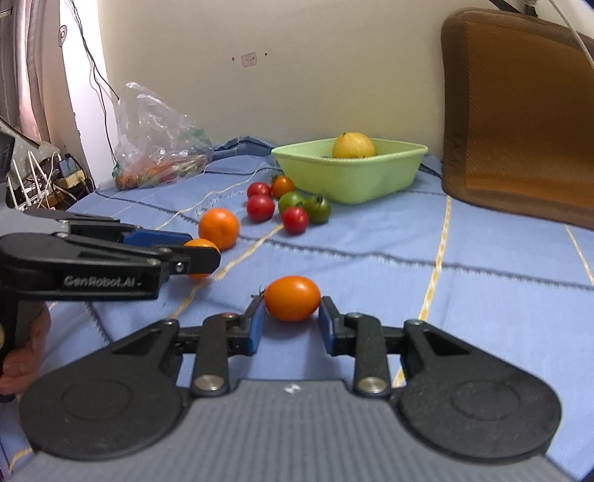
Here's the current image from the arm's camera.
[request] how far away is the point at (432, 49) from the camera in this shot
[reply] ~0.296m.
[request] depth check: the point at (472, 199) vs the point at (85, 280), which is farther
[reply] The point at (472, 199).
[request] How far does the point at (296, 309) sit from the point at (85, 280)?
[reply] ~0.097m.
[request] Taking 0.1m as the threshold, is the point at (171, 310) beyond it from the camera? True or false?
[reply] True.
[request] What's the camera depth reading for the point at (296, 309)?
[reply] ~0.133m.
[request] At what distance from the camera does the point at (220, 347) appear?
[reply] ~0.073m.
